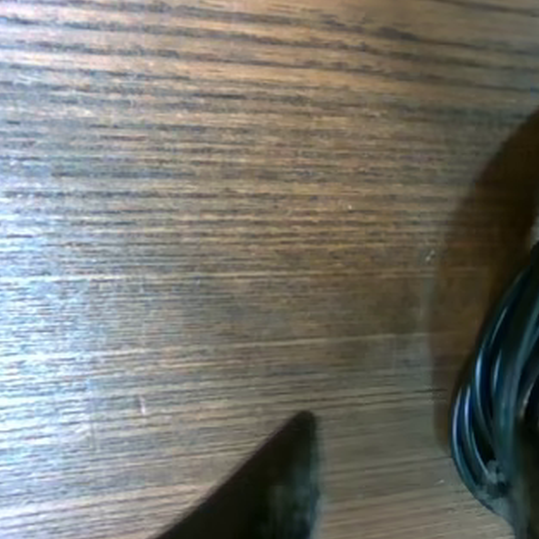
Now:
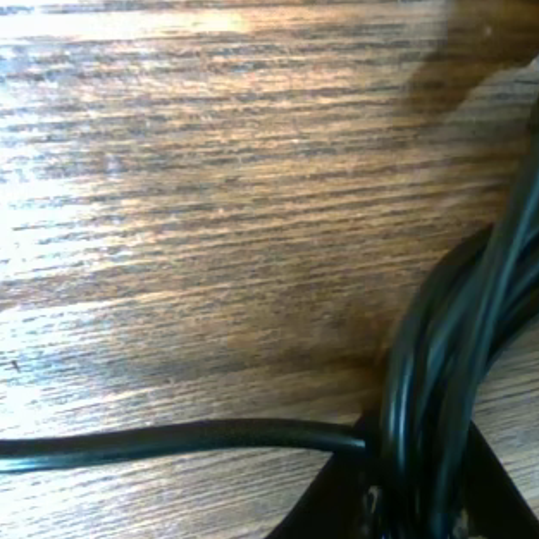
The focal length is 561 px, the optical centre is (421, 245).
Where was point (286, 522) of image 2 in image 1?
on the gripper
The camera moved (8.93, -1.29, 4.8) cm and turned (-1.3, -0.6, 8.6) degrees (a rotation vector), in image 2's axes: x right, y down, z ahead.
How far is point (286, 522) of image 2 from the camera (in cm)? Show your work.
In image 1: it moves with the camera, so can't triangulate
Estimated depth ≈ 6.0 cm
